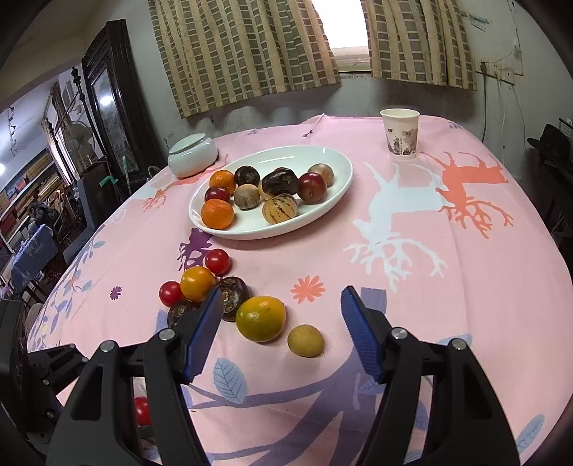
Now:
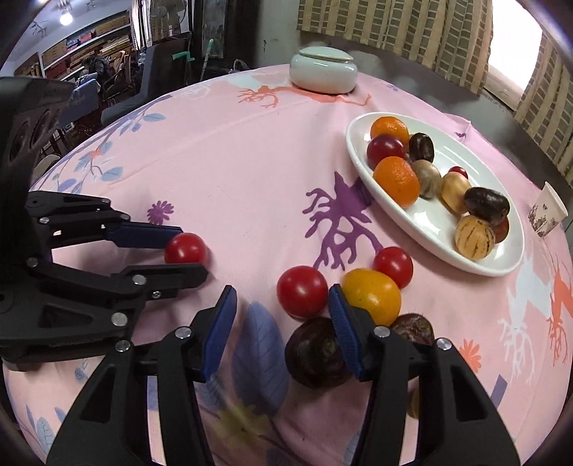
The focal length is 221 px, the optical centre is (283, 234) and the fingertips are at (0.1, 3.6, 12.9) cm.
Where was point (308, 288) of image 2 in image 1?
[170, 290]
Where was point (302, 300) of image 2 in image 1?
[168, 297]
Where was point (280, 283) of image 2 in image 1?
[160, 294]
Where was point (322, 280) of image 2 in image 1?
[177, 285]
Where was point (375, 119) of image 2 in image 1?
[210, 178]
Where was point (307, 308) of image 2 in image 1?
[170, 299]
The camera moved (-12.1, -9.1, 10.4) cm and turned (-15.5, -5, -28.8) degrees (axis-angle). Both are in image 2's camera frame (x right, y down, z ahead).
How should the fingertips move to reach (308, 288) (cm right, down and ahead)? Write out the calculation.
Same point in image 1: (170, 290)
Lens distortion: too large to triangulate
Depth ≈ 11.9 cm
Right of the camera = (x − centre x) × depth ÷ focal length = (308 − 283) × 11.9 ÷ 221 = 1.3 cm
Down from the camera = (y − centre y) × depth ÷ focal length = (288 − 234) × 11.9 ÷ 221 = 2.9 cm
Offset = (right, down, depth) − fingertips = (1.3, 2.9, 11.9) − (0.1, 3.6, 12.9) = (1.2, -0.7, -1.0) cm
Would closing now pinch that exact spot? yes
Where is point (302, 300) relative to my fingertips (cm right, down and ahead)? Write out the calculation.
Same point in image 1: (168, 297)
Lens distortion: noticeable, but triangulation still works here
Without the rotation = (168, 297) rotated by (15.5, 5, 28.8) degrees = (191, 182)
Disparity in y = 182 − 300 = -118 px
Pixels from centre = 182 − 234 = -52 px
Depth = (focal length × move down − pixels from centre × move ahead) ÷ disparity = (221 × (-9.1) − (-52) × 10.4) ÷ (-118) = (-2011.1 − (-540.8)) ÷ (-118) = -1470.3 ÷ (-118) = 12.5 cm
Right of the camera ≈ 1.1 cm
Down from the camera ≈ 3.9 cm
Offset = (right, down, depth) − fingertips = (1.1, 3.9, 12.5) − (0.1, 3.6, 12.9) = (1.0, 0.3, -0.4) cm
Would closing now pinch that exact spot? yes
